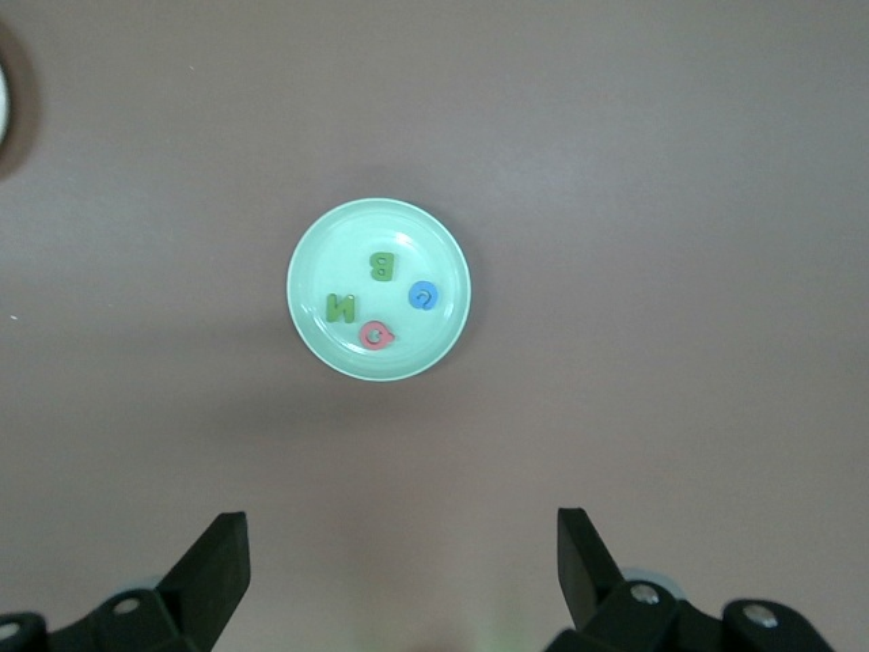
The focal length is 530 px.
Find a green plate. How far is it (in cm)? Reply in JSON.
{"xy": [378, 279], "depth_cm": 58.6}
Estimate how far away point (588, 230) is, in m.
0.575
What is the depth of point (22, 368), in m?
0.615
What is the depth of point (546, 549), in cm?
64.3
